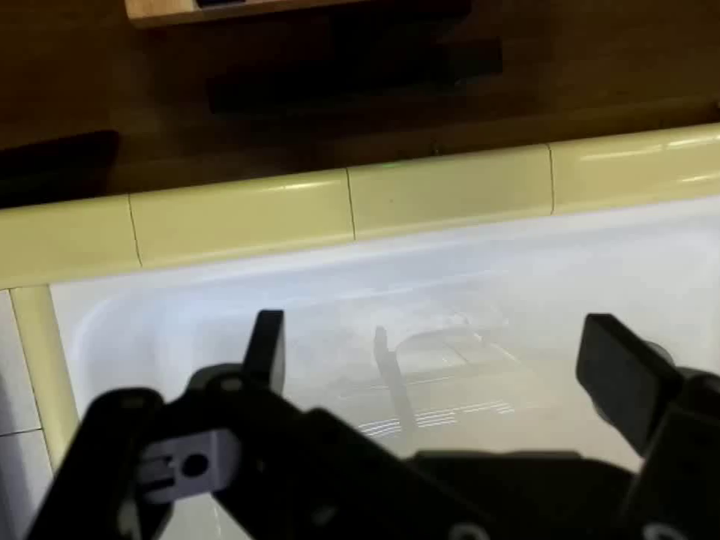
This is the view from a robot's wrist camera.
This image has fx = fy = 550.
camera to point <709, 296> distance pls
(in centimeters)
66.7 centimeters
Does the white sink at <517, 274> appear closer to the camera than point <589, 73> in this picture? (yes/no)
yes
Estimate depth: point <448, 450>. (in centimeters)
64.8 centimeters
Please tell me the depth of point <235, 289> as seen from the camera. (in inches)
22.3 inches
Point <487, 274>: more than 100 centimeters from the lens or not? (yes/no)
no
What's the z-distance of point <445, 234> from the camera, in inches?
19.0 inches
